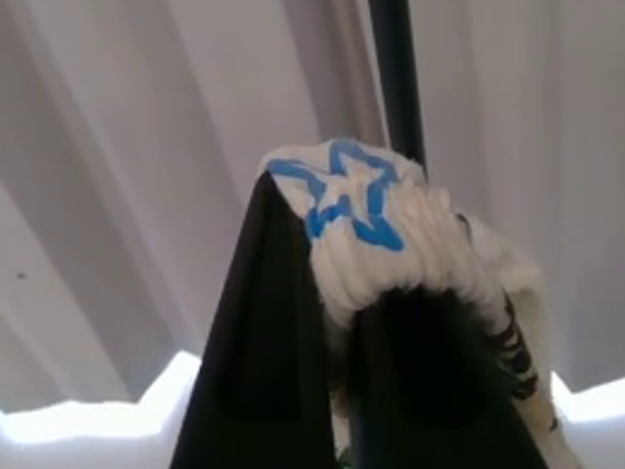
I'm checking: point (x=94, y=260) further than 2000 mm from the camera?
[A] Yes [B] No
[B] No
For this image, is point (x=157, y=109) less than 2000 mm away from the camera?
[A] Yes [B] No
[A] Yes
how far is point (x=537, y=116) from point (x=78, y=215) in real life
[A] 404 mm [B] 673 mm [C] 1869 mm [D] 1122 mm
[B] 673 mm
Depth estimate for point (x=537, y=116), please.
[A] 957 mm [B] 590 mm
[A] 957 mm
